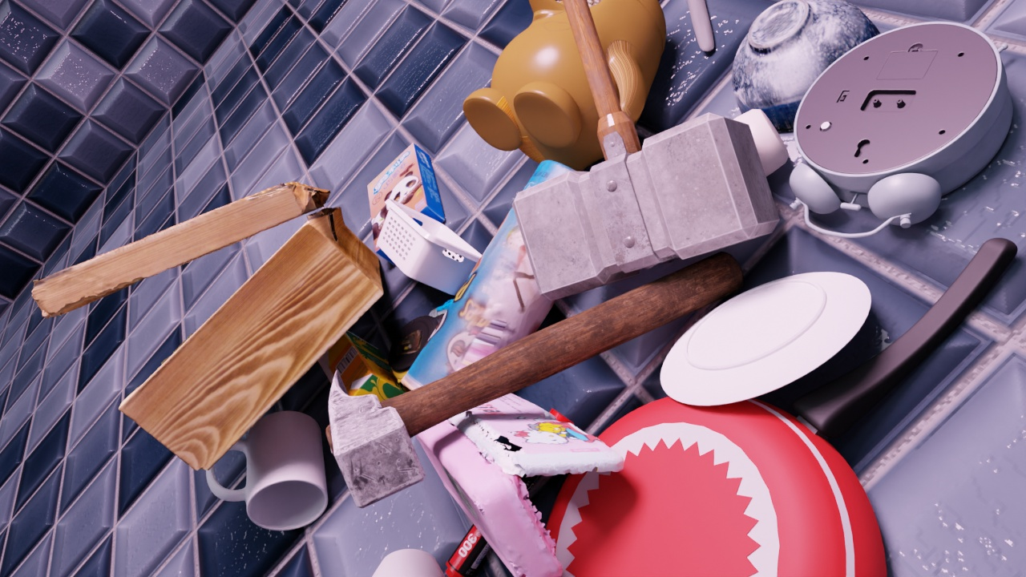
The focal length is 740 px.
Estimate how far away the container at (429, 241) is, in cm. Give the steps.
Opposite edges: (381, 225), (472, 271)
Real span parallel to the image plane ≈ 10.6 cm
Apparent span = √((472 - 381)² + (271 - 225)²) = 102 px
Depth = focal length × real span / apparent span = 740 × 10.6 / 102 = 76.9 cm
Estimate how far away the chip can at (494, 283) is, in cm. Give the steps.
Opposite edges: (571, 169), (409, 390)
Real span parallel to the image plane ≈ 23.5 cm
Apparent span = √((571 - 409)² + (390 - 169)²) = 274 px
Depth = focal length × real span / apparent span = 740 × 23.5 / 274 = 63.5 cm
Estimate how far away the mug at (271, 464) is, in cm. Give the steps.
Opposite edges: (205, 471), (325, 471)
Real span parallel to the image plane ≈ 11.8 cm
Apparent span = 325 - 205 = 120 px
Depth = focal length × real span / apparent span = 740 × 11.8 / 120 = 72.8 cm
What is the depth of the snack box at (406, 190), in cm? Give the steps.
Opposite edges: (415, 144), (390, 263)
Real span parallel to the image plane ≈ 14.8 cm
Apparent span = √((415 - 390)² + (263 - 144)²) = 122 px
Depth = focal length × real span / apparent span = 740 × 14.8 / 122 = 89.8 cm
